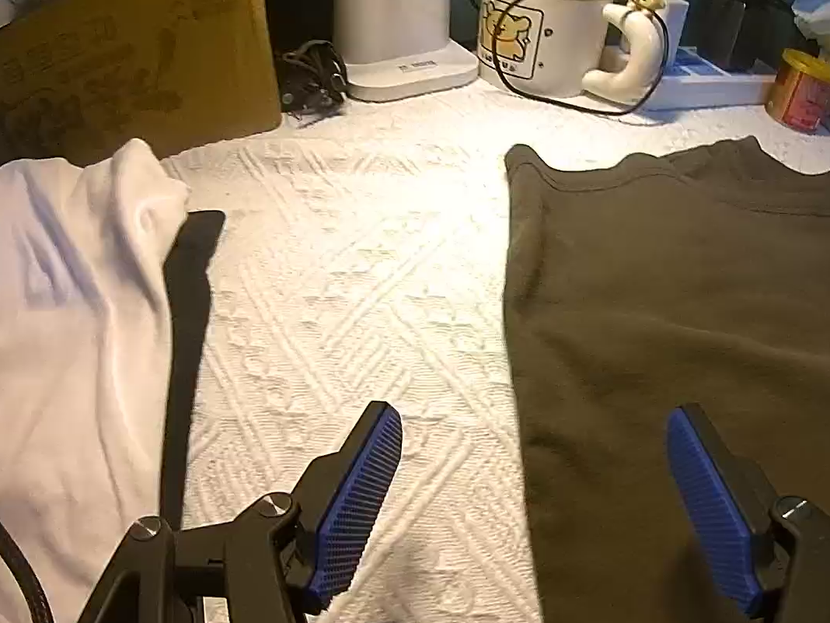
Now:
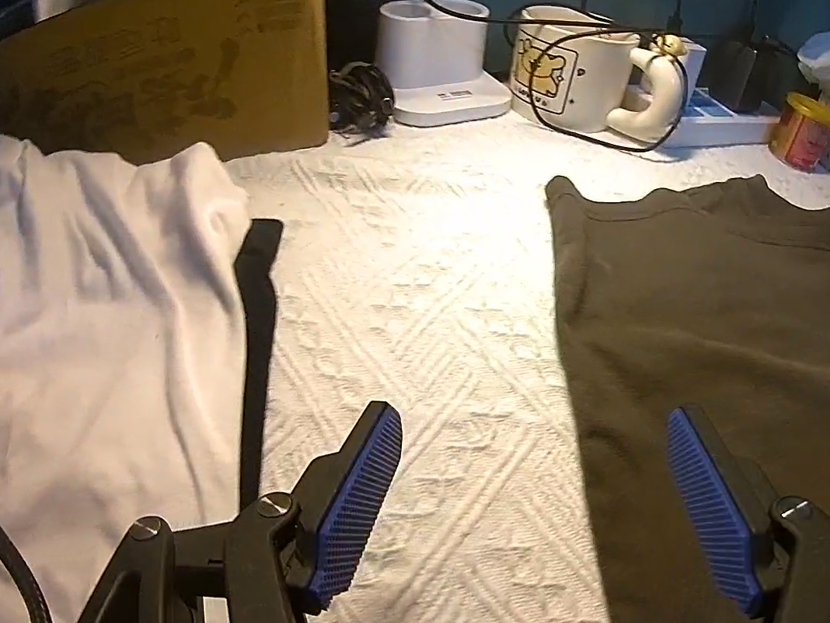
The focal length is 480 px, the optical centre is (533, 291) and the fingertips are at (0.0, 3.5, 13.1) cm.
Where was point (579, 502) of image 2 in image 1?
[519, 520]
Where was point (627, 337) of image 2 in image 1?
[589, 325]
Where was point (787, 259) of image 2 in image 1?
[784, 228]
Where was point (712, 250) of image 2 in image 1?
[697, 221]
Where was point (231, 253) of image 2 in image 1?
[160, 251]
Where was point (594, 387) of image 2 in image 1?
[542, 385]
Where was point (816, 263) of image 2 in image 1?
[817, 231]
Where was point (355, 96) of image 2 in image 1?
[310, 75]
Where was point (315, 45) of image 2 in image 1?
[256, 26]
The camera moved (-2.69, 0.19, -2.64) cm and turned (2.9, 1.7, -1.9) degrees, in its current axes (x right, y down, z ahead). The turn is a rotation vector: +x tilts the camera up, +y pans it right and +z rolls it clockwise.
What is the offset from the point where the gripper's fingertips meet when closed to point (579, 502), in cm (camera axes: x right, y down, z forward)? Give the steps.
In image 1: (519, 520)
Lens distortion: large, but it mostly cancels out here
Without the rotation = (519, 520) rotated by (-2.9, -1.7, 1.9) degrees = (496, 550)
Parallax in x = 496 - 579 = -83 px
Pixels from centre = 496 - 533 = -37 px
Depth = (focal length · move right - pixels from centre · move ahead) / parallax = (480 · (-2.69) - (-37) · (-2.64)) / (-83) = (-1291.2 - 97.68) / (-83) = -1388.88 / (-83) = 16.7 cm
Right of the camera ≈ 1.7 cm
Down from the camera ≈ 7.9 cm
From the fingertips = (right, down, depth) - fingertips = (1.7, 7.9, 16.7) - (0.0, 3.5, 13.1) = (1.7, 4.4, 3.6) cm
Is that point where the fingertips would close? no
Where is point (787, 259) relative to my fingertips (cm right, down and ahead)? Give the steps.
In image 1: (784, 228)
Lens distortion: too large to triangulate
Estimated depth ≈ 27.5 cm
Right of the camera ≈ 16.2 cm
Down from the camera ≈ -2.1 cm
From the fingertips = (right, down, depth) - fingertips = (16.2, -2.1, 27.5) - (0.0, 3.5, 13.1) = (16.2, -5.6, 14.4) cm
Is that point where the fingertips would close? no
